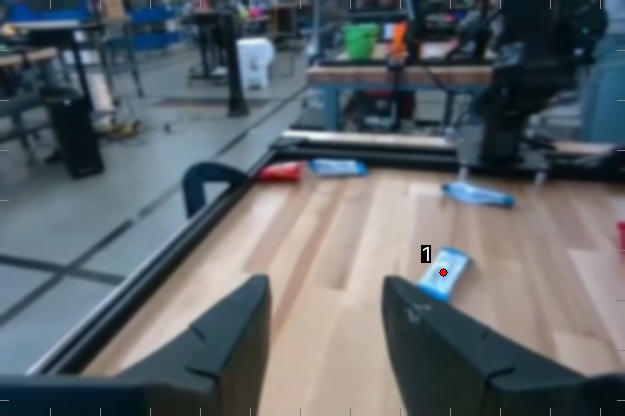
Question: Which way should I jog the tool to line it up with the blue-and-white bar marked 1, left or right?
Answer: Right

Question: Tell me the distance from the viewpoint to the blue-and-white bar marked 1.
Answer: 40.8 centimeters

